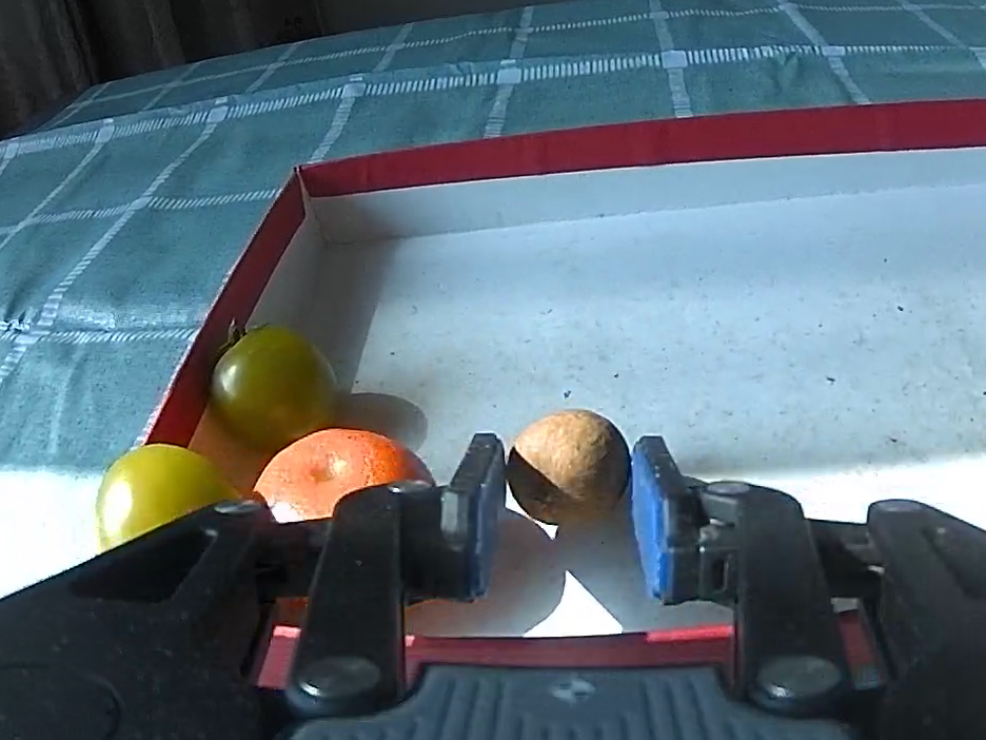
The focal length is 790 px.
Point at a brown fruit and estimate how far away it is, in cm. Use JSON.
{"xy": [569, 464], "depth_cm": 14.7}
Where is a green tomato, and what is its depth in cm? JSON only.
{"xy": [272, 384], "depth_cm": 18.6}
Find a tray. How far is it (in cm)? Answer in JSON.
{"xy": [697, 135], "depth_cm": 27.5}
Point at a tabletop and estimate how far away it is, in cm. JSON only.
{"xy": [697, 44], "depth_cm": 44.3}
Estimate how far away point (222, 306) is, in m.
0.211
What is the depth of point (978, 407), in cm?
19.0
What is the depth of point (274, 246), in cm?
24.9
